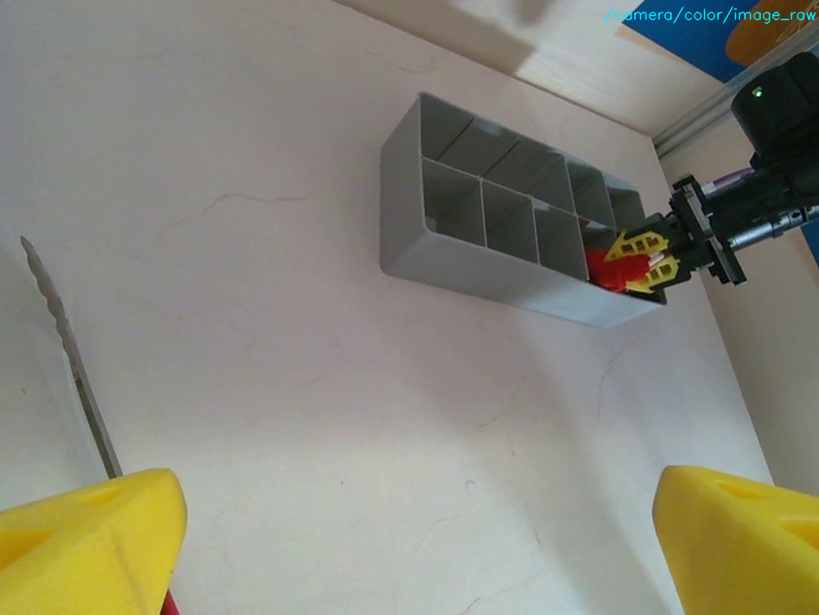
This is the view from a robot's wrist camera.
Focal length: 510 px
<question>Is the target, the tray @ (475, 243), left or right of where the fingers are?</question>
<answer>Right</answer>
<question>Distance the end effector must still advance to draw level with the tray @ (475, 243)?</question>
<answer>Approximately 353 mm</answer>
